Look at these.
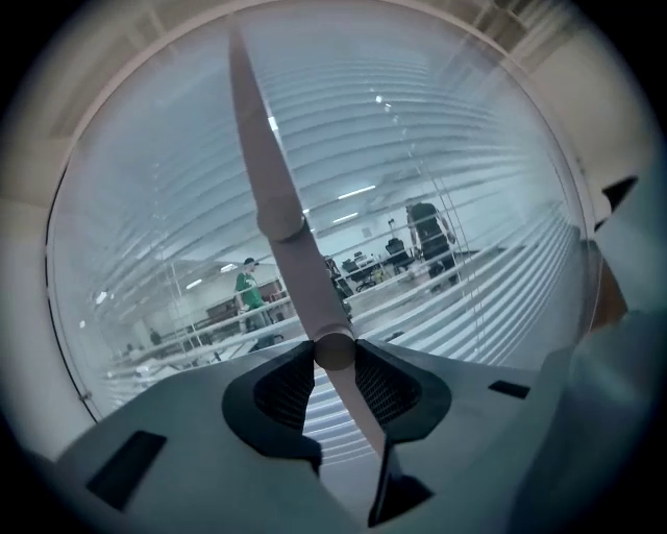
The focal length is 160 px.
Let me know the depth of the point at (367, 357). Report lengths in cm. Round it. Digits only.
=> 8
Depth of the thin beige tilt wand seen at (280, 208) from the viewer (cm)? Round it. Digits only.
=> 9
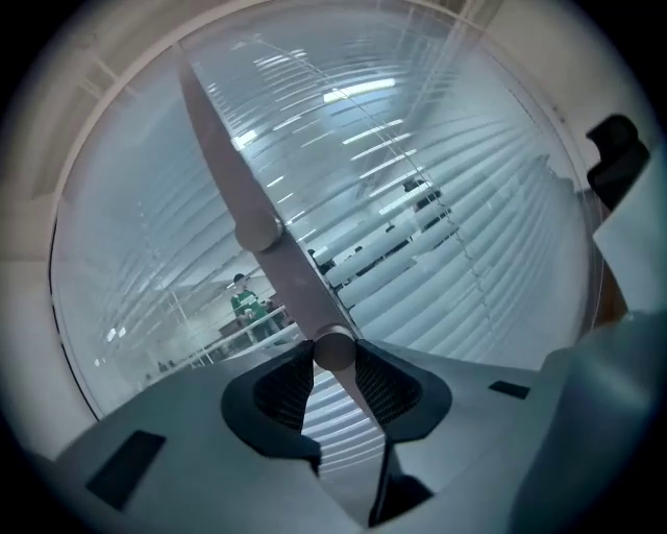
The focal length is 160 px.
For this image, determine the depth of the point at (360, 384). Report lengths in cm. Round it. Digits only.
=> 9
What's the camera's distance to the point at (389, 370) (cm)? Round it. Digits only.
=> 6
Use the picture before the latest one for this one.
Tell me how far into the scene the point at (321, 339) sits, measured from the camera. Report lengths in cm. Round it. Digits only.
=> 9
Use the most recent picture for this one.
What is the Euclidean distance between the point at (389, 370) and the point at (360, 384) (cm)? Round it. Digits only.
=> 4
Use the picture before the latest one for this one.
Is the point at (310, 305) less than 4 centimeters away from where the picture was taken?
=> No.
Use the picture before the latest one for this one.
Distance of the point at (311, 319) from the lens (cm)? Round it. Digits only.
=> 10
